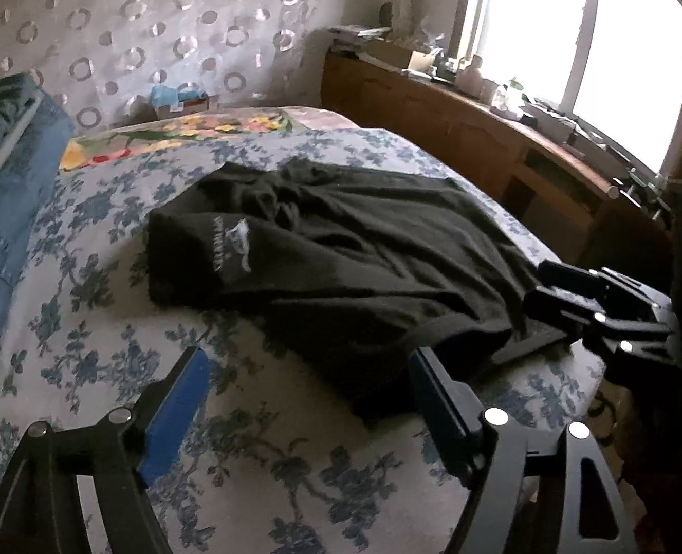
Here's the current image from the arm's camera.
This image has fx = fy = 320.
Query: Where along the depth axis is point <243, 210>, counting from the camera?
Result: 24.0 centimetres
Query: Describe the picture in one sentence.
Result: A rumpled dark garment lies on a bed with a floral cover, with black gripper fingers in the foreground and a cluttered wooden cabinet by a bright window.
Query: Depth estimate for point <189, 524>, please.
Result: 9.6 centimetres
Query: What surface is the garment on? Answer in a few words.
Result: A bed with a floral cover
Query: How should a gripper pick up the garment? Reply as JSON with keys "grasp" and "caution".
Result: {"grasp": "pinch a raised fold or edge of the fabric", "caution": "lift slowly and avoid catching the bed cover underneath"}
